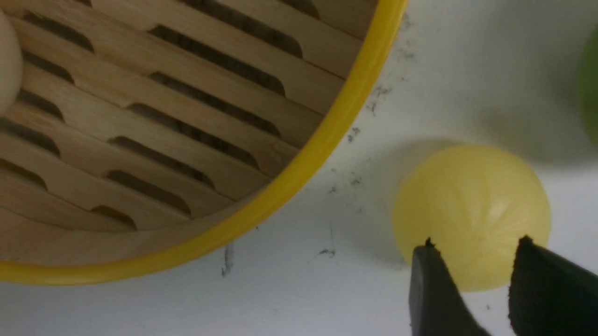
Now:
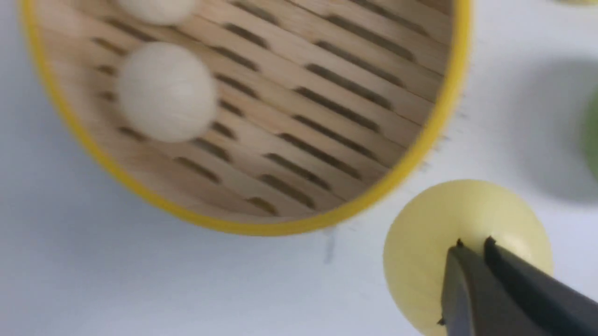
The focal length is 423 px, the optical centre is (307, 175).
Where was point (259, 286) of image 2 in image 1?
[148, 312]
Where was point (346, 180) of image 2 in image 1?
[237, 169]
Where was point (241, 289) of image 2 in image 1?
[124, 318]
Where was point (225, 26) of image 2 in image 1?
out of view
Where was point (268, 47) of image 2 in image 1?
out of view
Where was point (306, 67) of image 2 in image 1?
out of view
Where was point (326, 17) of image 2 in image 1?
out of view
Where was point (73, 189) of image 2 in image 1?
out of view
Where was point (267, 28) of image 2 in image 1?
out of view
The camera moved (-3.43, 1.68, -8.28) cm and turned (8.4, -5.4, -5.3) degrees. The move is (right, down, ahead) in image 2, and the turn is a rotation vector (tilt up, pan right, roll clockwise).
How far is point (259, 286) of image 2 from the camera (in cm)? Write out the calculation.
Same point in image 1: (148, 312)
Lens distortion: small
With the camera's turn undone = (148, 312) rotated by (-8.4, 5.4, 5.3) degrees = (169, 364)
Shift in x = 169 - 259 = -90 px
Pixels from centre = 169 - 307 = -138 px
Depth = (focal length × move right - pixels from centre × move ahead) / shift = (423 × (-3.43) - (-138) × (-8.28)) / (-90) = (-1450.89 - 1142.64) / (-90) = -2593.53 / (-90) = 28.8 cm
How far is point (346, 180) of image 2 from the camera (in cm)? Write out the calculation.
Same point in image 1: (237, 169)
Lens distortion: small
With the camera's turn undone = (237, 169) rotated by (-8.4, 5.4, 5.3) degrees = (275, 226)
Shift in x = 275 - 346 = -71 px
Pixels from centre = 275 - 307 = -32 px
Depth = (focal length × move right - pixels from centre × move ahead) / shift = (423 × (-3.43) - (-32) × (-8.28)) / (-71) = (-1450.89 - 264.96) / (-71) = -1715.85 / (-71) = 24.2 cm
